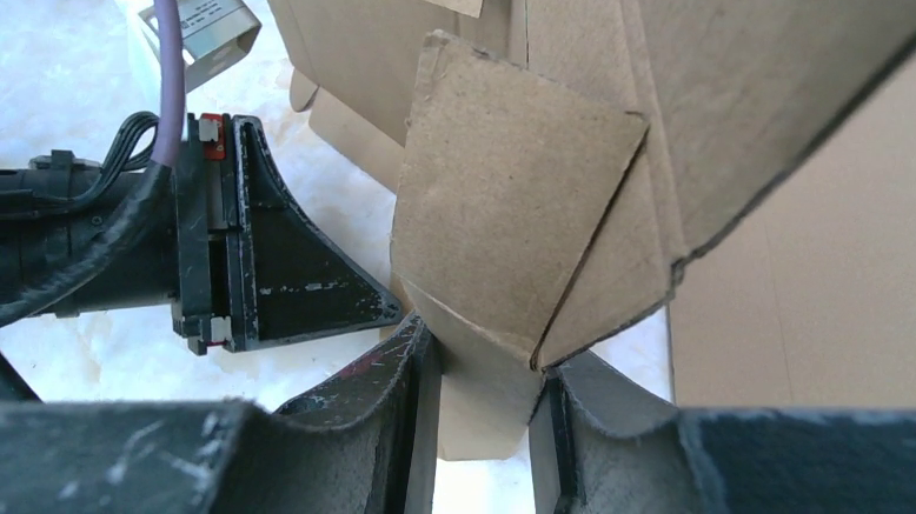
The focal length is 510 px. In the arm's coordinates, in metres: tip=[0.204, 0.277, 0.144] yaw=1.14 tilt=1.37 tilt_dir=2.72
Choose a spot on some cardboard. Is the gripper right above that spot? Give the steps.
Cardboard: at (834, 311)
Spot straight below the gripper: (485, 305)
Error right in the image: about 0.179 m
Error up in the image: about 0.041 m
Image right, in the arm's axes = (cos(yaw), sin(yaw)) = (cos(1.14), sin(1.14)) = (0.418, 0.909)
Image up, in the arm's axes = (-sin(yaw), cos(yaw)) = (-0.909, 0.418)
Move = error right * image right + error up * image up = 0.179 * (0.418, 0.909) + 0.041 * (-0.909, 0.418) = (0.038, 0.180) m
New position = tip + move = (0.204, 0.277) + (0.038, 0.180) = (0.242, 0.457) m
Distance to move = sqrt(0.038^2 + 0.180^2) = 0.184 m
Lined up (within 0.02 m)? 0.184 >= 0.02, so no
